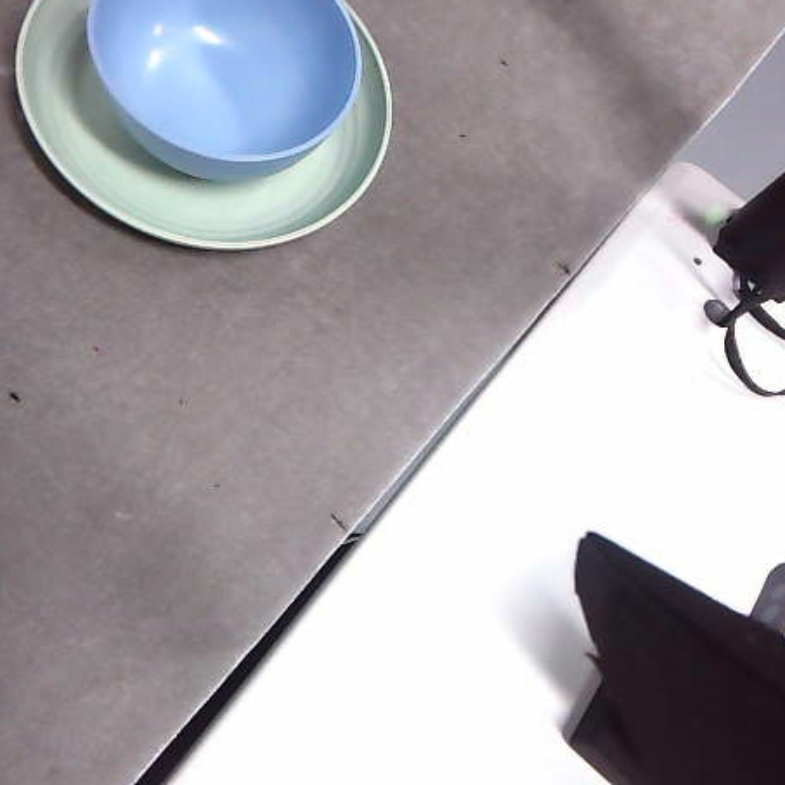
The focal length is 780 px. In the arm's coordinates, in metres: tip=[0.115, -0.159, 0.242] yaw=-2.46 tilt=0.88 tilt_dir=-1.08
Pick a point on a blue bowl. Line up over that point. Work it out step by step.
Blue bowl: at (227, 52)
Where the gripper would land: (168, 706)
Offset right in the image ≈ 0.008 m
Offset up in the image ≈ 0.348 m
Image right, in the arm's axes = (cos(yaw), sin(yaw)) = (cos(-2.46), sin(-2.46)) = (-0.777, -0.630)
Image up, in the arm's axes = (-sin(yaw), cos(yaw)) = (0.630, -0.777)
Move = offset right × image right + offset up × image up = 0.008 × (-0.777, -0.630) + 0.348 × (0.630, -0.777) = (0.213, -0.275) m
New position = tip + move = (0.115, -0.159) + (0.213, -0.275) = (0.328, -0.434) m
Distance to move = √(0.213² + (-0.275)²) = 0.348 m
Lined up before moving (within 0.02 m)? 0.348 ≥ 0.02, so no
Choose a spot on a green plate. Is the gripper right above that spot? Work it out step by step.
Green plate: at (181, 208)
Where the gripper would land: (168, 706)
Offset right in the image ≈ -0.012 m
Offset up in the image ≈ 0.236 m
Image right, in the arm's axes = (cos(yaw), sin(yaw)) = (cos(-2.46), sin(-2.46)) = (-0.777, -0.630)
Image up, in the arm's axes = (-sin(yaw), cos(yaw)) = (0.630, -0.777)
Move = offset right × image right + offset up × image up = -0.012 × (-0.777, -0.630) + 0.236 × (0.630, -0.777) = (0.158, -0.176) m
New position = tip + move = (0.115, -0.159) + (0.158, -0.176) = (0.273, -0.335) m
Distance to move = √(0.158² + (-0.176)²) = 0.237 m
Lined up (within 0.02 m)? 0.237 ≥ 0.02, so no
